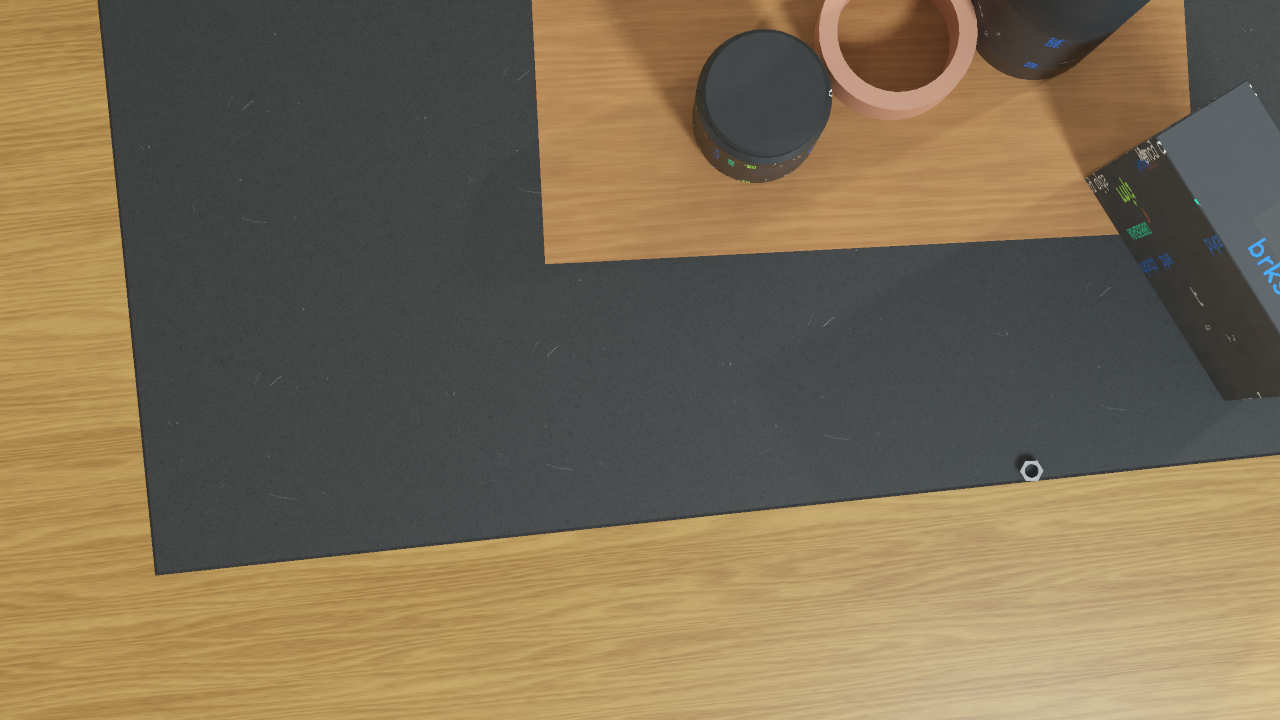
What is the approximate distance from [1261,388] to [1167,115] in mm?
211

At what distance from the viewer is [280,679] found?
2472 mm

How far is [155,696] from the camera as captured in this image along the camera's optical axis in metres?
2.472

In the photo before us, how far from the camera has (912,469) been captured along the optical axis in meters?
1.587

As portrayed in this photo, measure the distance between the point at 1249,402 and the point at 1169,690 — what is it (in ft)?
3.095

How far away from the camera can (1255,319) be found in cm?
140.1

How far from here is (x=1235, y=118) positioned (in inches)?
54.13

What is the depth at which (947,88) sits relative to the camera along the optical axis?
1547 millimetres

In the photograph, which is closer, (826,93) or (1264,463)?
(826,93)

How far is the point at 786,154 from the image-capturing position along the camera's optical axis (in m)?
1.479

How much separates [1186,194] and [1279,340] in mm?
96

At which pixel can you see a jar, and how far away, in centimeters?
(760,105), 146.4 centimeters

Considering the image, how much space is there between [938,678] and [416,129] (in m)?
1.086

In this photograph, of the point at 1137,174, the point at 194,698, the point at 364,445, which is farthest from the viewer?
the point at 194,698

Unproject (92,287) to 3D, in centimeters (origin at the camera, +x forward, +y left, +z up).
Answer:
(248.6, 54.7, 7.2)

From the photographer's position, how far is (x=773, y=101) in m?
1.464

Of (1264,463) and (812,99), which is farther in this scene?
(1264,463)

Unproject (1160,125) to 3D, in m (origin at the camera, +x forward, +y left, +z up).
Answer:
(1.594, -0.333, 0.150)
